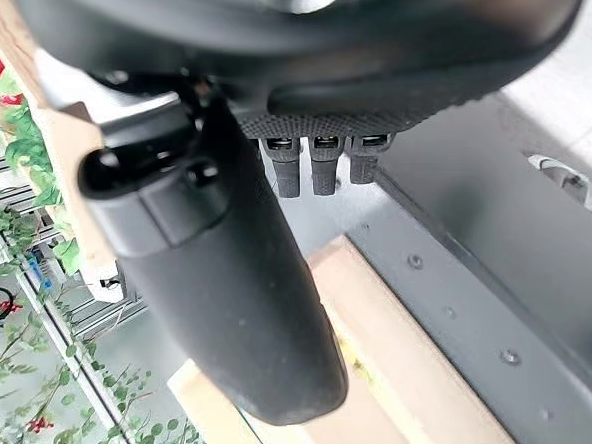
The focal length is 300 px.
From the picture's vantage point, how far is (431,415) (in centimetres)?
24.5

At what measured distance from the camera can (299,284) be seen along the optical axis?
0.257ft

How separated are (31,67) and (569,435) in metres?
0.67

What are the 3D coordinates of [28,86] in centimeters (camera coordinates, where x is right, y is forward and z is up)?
(-33.1, 35.9, 16.7)

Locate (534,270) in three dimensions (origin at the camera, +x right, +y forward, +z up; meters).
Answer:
(0.213, 0.276, -0.044)

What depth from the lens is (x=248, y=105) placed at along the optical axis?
6.1 centimetres

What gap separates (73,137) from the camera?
349 mm

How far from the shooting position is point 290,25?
0.04m

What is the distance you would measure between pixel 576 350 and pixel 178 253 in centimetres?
30.8

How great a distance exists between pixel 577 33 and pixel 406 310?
47.1 cm

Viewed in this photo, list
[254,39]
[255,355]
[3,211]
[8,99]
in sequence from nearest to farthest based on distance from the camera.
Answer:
[254,39]
[255,355]
[8,99]
[3,211]

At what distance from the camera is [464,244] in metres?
0.26

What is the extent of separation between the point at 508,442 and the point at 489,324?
4.16 inches

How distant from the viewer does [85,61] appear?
0.149ft

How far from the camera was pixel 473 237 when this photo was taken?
270mm

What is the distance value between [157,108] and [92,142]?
0.39m

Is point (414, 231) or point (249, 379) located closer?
point (249, 379)

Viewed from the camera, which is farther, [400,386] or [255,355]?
[400,386]

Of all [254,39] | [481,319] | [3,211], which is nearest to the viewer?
[254,39]

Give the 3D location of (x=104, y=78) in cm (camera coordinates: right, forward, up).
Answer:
(-3.1, 4.8, 2.3)

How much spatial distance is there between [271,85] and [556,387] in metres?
0.29

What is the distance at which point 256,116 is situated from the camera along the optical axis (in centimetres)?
6.8

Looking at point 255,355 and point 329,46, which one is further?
point 255,355
